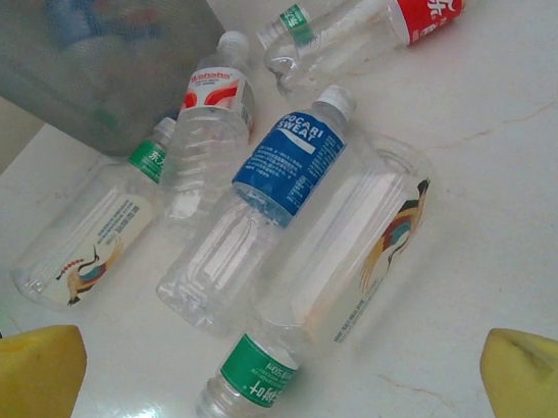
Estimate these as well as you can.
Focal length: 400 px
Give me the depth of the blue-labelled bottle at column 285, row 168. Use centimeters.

27.5

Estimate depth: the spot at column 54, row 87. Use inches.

13.2

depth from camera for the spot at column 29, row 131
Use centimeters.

67.2

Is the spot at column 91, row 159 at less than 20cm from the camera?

No

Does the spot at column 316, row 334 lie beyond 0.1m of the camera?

Yes

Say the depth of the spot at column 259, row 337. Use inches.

9.2

